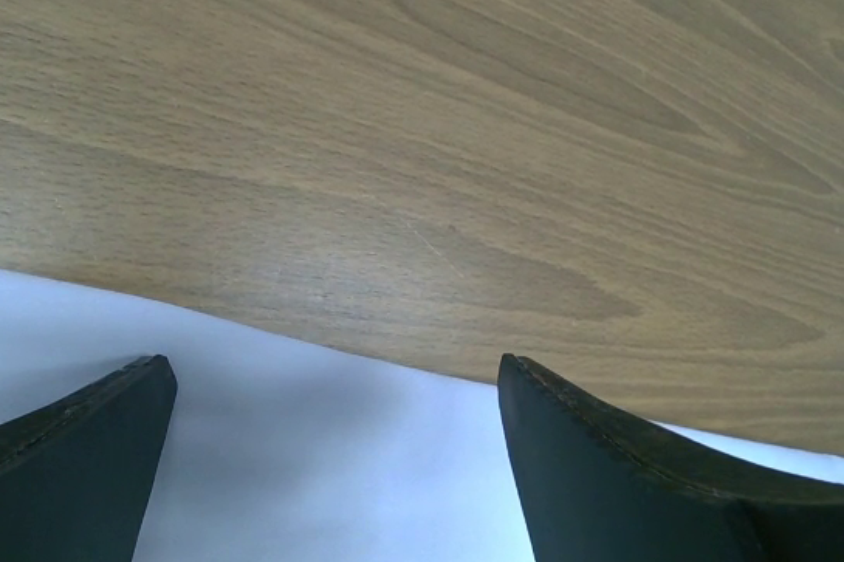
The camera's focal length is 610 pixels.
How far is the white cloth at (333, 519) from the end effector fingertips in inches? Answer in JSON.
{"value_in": 2.0}

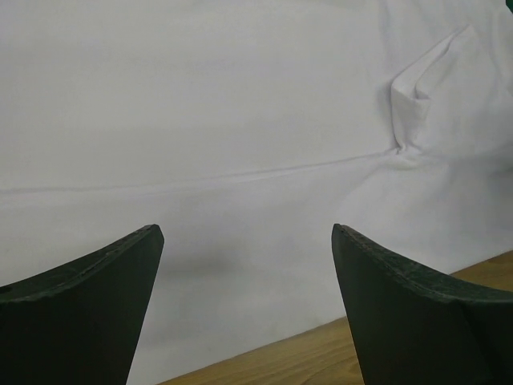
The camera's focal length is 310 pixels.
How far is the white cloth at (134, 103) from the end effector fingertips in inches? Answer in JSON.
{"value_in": 5.2}

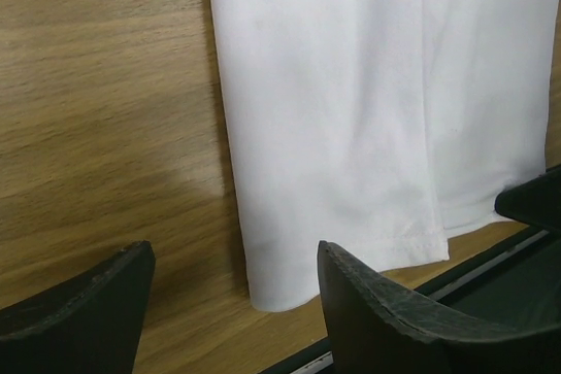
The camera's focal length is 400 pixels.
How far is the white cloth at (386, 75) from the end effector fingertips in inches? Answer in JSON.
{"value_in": 4.3}

